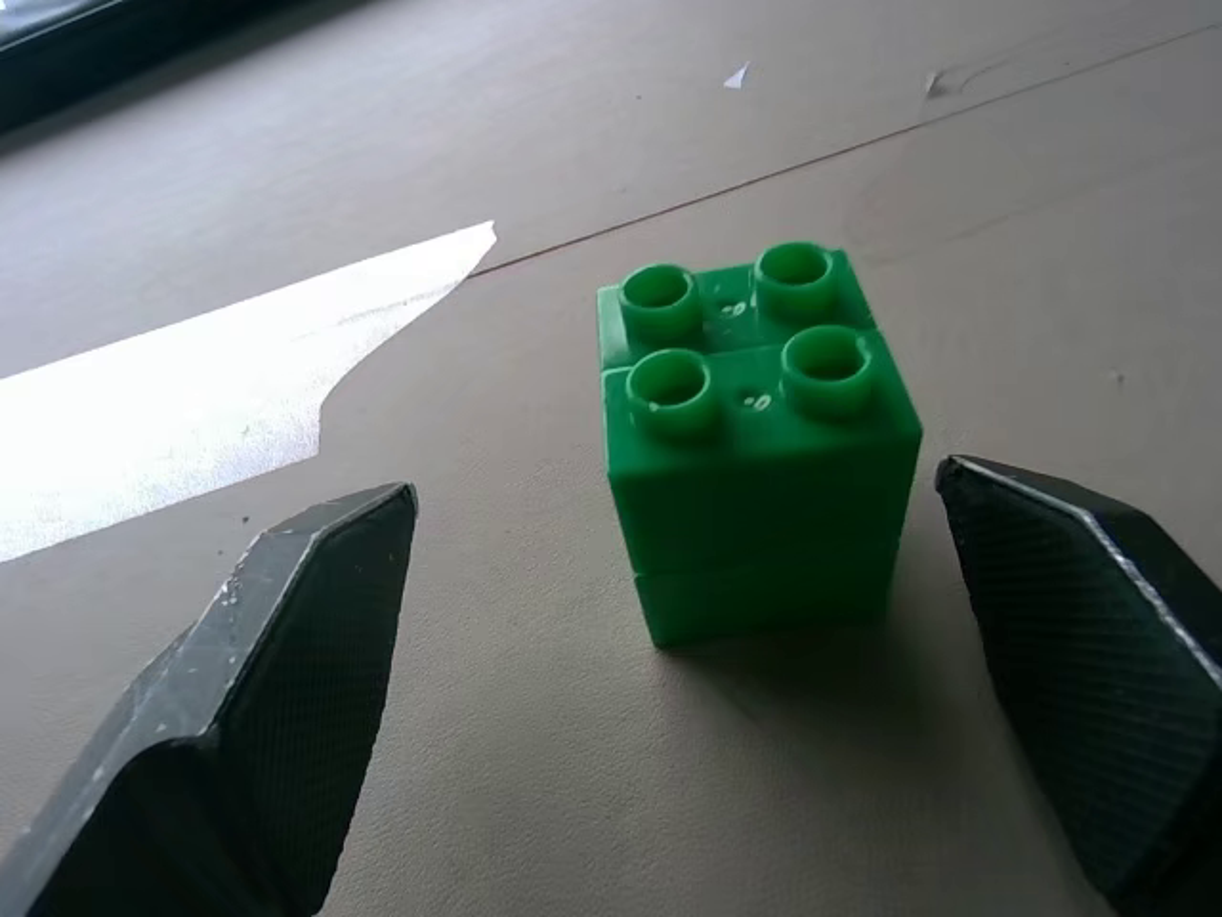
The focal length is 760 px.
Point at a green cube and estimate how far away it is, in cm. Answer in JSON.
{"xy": [755, 442], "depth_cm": 7.9}
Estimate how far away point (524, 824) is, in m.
0.092
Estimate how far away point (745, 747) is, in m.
0.094
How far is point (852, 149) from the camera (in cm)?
17.5
